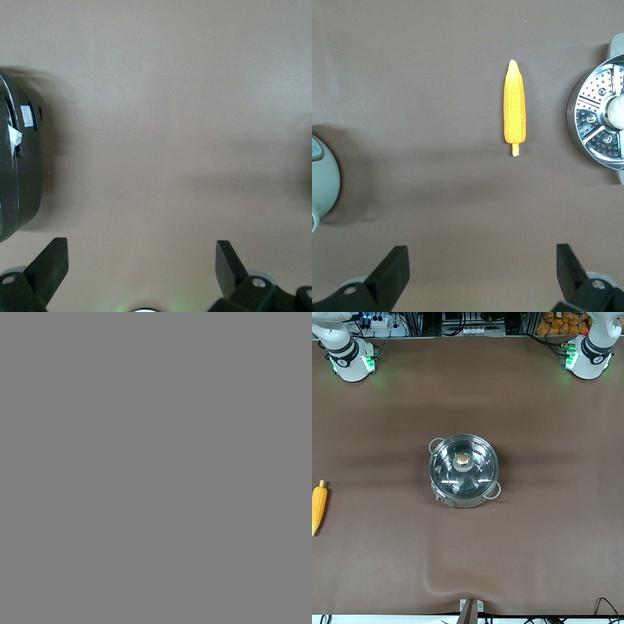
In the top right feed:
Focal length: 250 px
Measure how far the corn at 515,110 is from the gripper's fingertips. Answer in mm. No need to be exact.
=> 410 mm
